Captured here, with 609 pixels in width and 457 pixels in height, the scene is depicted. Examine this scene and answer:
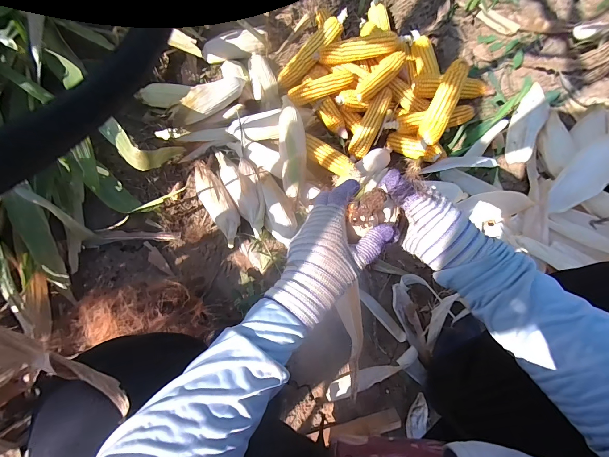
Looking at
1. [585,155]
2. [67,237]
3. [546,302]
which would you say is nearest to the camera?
[546,302]

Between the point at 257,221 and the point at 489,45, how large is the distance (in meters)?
0.752

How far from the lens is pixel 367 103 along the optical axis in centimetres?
69.8

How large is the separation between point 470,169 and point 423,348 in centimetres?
42.1

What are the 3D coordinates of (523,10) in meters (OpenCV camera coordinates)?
(0.621, -0.619, 0.835)

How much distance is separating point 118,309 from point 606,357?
0.645 m

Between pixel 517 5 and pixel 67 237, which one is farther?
pixel 517 5

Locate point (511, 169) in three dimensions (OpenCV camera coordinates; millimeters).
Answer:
(464, -131, 659)

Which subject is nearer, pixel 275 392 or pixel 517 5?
pixel 275 392

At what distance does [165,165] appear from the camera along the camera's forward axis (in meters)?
0.747

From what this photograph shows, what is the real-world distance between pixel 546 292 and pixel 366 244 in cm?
15.9

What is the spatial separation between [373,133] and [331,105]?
4.79 inches

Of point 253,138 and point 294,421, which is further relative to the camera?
point 253,138

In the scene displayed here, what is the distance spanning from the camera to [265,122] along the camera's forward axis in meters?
0.709

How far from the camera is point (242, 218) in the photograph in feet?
2.317

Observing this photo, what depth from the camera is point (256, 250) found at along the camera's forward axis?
2.321 ft

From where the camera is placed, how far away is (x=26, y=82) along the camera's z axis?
59.4cm

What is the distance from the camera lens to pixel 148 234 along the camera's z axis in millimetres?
711

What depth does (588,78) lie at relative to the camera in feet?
2.530

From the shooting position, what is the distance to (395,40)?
71.5 centimetres

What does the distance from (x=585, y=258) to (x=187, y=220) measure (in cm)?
82.3

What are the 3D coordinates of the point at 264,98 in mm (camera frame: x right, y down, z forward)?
(-104, -334, 756)

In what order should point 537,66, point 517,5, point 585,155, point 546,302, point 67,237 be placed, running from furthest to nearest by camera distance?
1. point 517,5
2. point 537,66
3. point 67,237
4. point 585,155
5. point 546,302
